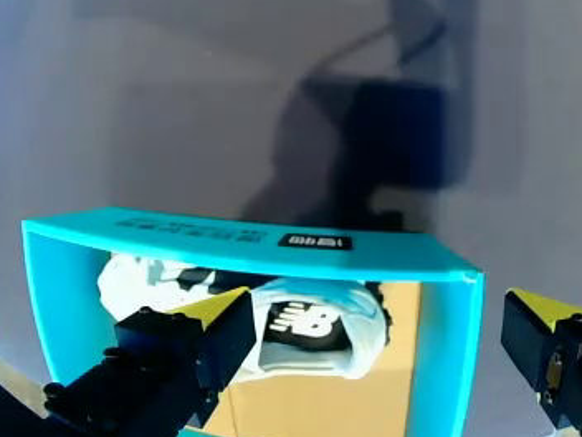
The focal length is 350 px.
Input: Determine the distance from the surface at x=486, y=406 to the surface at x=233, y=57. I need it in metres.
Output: 0.513m
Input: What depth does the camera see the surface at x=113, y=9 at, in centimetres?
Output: 36.0cm
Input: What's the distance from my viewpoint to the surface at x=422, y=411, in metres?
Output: 0.304m
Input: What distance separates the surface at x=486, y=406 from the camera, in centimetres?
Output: 35.1cm
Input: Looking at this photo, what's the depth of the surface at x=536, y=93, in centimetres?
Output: 29.6cm
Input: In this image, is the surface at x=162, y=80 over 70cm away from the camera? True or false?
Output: False
